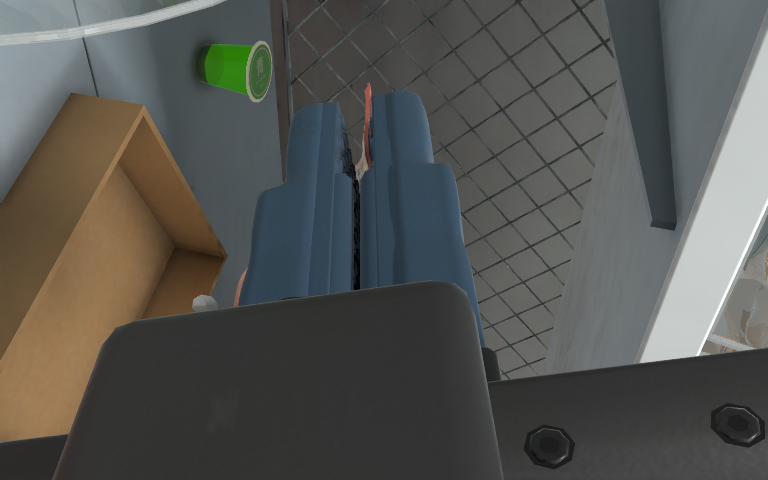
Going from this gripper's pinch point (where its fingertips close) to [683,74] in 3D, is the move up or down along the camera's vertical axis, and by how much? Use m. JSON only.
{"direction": "up", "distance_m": 0.046}

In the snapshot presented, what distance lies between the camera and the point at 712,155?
18.8cm

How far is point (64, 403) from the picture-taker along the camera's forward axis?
16.91 inches

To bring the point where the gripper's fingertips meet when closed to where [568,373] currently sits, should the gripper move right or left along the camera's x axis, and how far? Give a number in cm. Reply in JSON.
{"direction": "right", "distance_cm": 2.4}

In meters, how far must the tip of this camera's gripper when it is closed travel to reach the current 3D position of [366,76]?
0.727

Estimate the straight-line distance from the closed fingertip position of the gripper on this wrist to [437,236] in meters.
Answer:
0.053

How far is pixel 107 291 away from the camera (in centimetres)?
45.1

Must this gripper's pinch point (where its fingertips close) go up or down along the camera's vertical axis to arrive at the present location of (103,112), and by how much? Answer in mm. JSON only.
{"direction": "up", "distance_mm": 49}

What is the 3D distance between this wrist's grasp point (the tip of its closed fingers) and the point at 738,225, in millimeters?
112

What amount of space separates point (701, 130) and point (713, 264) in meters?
0.048

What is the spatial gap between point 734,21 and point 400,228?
0.513ft

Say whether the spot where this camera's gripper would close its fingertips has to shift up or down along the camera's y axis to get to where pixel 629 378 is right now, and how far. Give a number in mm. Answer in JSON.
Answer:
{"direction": "down", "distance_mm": 34}

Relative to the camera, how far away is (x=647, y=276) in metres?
0.269

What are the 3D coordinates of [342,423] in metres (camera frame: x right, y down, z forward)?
(-0.003, 0.012, 0.047)

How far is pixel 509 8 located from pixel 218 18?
0.238 meters

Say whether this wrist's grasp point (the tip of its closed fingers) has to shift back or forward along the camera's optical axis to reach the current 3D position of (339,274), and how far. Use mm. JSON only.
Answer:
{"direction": "back", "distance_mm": 50}

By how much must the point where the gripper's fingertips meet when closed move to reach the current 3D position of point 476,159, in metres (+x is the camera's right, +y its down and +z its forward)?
(0.122, -0.083, 0.732)

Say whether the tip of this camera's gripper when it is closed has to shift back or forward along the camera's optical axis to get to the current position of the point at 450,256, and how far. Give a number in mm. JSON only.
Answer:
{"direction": "back", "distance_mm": 52}

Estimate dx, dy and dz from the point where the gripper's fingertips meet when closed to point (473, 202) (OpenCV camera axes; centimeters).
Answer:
(12.3, -3.0, 77.3)

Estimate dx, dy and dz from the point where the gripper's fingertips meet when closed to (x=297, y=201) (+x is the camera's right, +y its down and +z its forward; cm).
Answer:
(-1.1, 1.3, -3.6)
